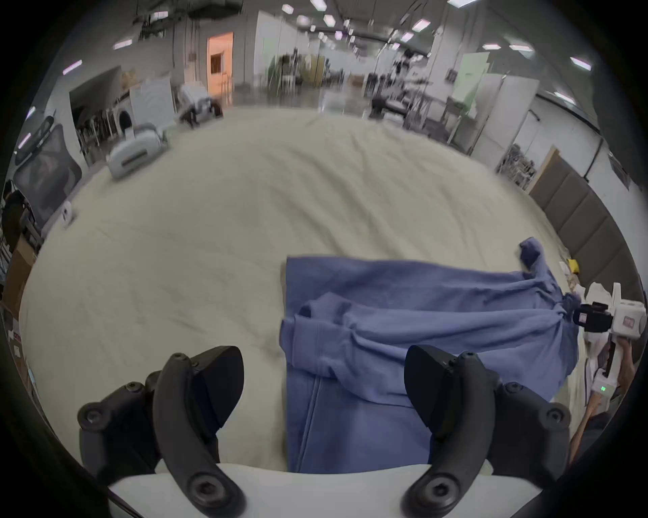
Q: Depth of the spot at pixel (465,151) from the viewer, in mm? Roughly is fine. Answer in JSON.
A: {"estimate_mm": 2440}
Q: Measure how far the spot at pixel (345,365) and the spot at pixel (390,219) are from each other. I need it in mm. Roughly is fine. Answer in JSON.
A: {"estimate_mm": 198}
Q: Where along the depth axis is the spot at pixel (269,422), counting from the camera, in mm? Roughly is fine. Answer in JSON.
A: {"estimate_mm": 106}
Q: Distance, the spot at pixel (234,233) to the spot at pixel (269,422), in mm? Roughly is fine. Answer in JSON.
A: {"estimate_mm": 192}
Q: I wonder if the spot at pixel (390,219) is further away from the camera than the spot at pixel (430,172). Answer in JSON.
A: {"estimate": false}
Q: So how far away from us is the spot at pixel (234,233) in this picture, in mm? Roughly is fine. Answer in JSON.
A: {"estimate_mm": 204}
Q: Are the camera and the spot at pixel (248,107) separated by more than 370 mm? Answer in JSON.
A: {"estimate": true}
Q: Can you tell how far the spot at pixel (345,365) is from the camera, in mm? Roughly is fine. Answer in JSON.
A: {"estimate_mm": 134}
